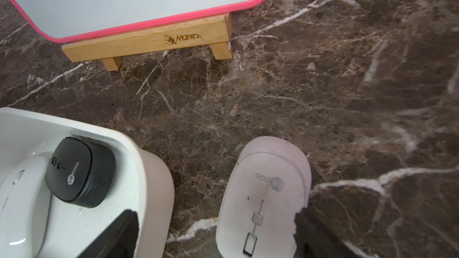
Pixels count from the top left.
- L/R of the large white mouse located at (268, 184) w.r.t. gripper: right
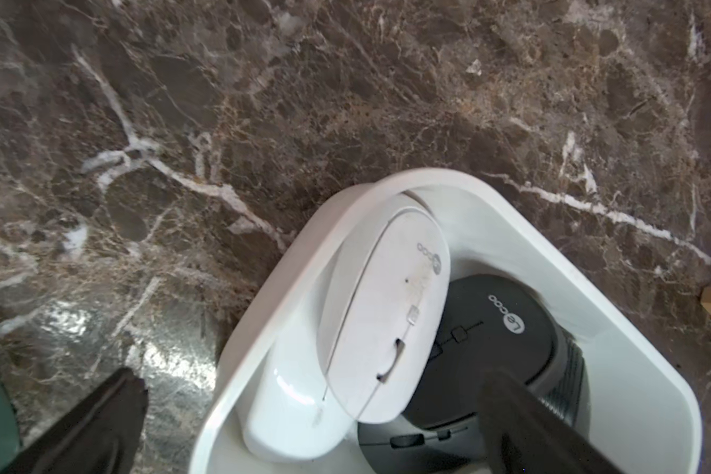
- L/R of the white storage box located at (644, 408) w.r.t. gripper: right
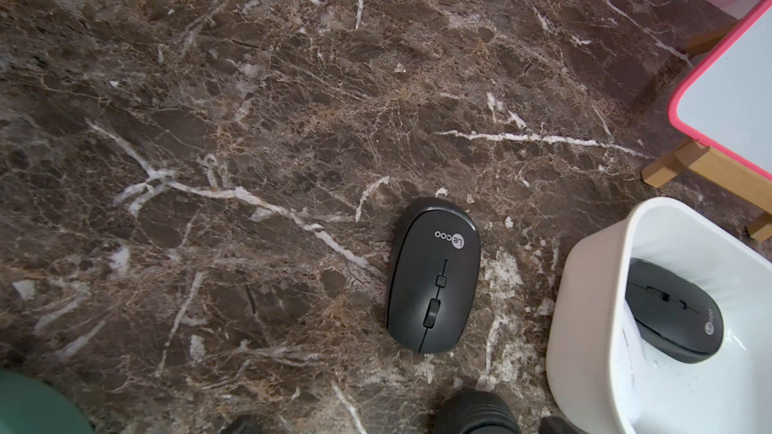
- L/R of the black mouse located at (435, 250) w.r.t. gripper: right
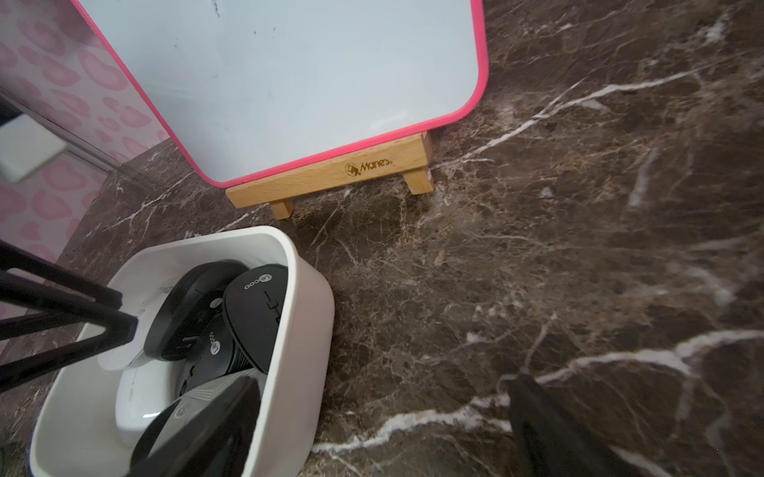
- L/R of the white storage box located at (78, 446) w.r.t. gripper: left
